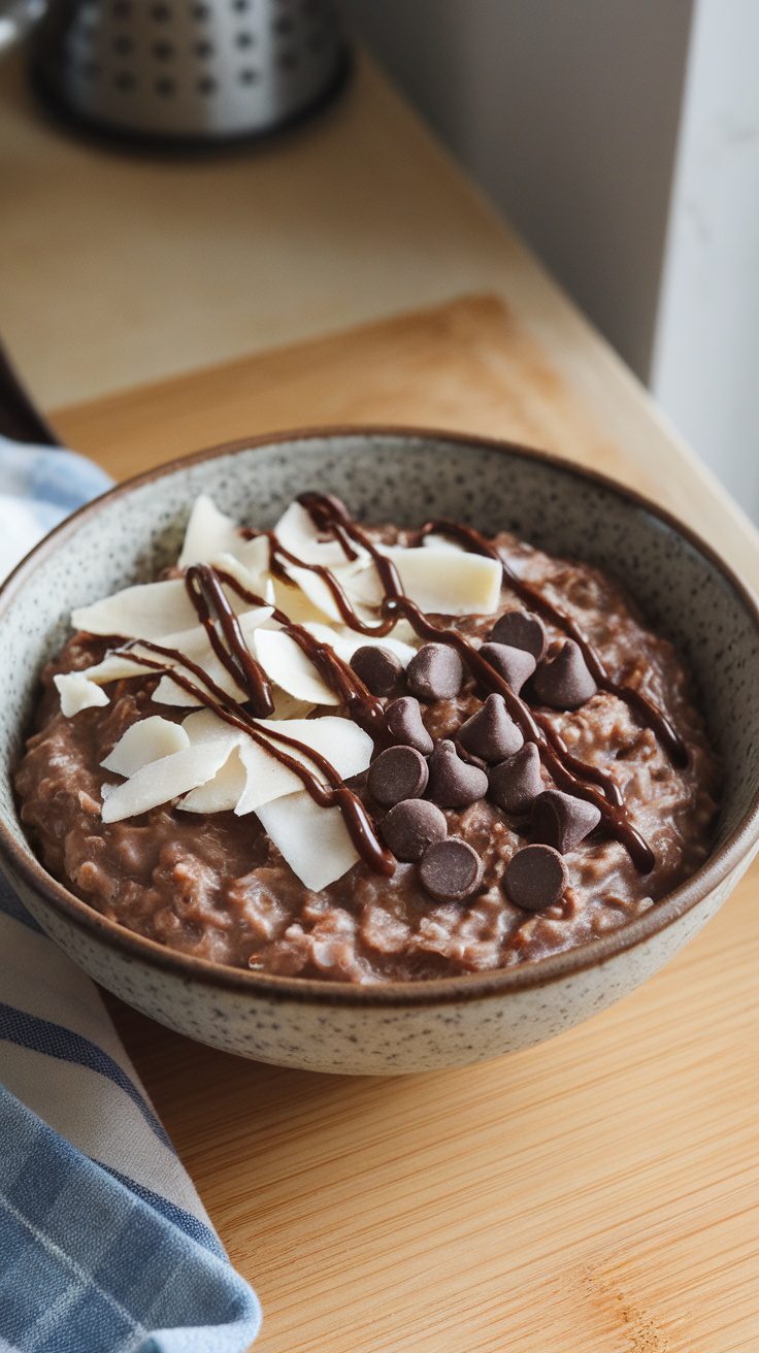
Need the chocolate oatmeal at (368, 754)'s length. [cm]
13.3 centimetres.
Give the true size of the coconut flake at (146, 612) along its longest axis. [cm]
3.7 centimetres.
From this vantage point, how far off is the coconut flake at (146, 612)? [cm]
45.3 centimetres.
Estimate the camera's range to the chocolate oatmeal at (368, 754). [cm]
41.8 centimetres.
